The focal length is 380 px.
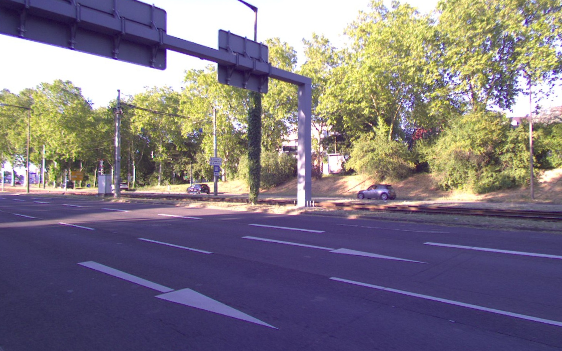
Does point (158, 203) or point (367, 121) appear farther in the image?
point (367, 121)

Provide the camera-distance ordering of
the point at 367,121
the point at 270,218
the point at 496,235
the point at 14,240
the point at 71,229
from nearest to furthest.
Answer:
the point at 496,235 < the point at 14,240 < the point at 71,229 < the point at 270,218 < the point at 367,121

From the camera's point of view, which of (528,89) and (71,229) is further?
(528,89)

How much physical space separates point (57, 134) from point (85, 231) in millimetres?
71365

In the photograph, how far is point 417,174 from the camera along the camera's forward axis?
41691 mm

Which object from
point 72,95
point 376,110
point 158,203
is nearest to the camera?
point 158,203

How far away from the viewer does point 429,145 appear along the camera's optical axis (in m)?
42.2

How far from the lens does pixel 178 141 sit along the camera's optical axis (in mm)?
76784

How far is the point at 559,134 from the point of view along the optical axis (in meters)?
34.8

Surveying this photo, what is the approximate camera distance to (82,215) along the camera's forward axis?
15268mm

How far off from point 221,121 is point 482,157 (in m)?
40.4

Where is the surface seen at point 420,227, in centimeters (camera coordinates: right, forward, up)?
(371, 998, -134)

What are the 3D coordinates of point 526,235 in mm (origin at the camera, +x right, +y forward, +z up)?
(5527, 8310, -1305)

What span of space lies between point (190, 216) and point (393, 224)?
7399 mm

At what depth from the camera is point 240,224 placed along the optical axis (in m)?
11.2

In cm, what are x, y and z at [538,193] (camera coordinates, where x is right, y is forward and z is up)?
(2081, 2974, -143)

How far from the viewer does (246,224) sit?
11190 mm

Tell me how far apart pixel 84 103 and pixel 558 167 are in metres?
73.3

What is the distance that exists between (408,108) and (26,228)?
4686 cm

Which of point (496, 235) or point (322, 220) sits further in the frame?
point (322, 220)

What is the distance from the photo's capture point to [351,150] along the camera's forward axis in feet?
172

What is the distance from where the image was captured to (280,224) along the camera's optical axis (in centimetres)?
1129

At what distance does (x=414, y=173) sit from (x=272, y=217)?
32.7m
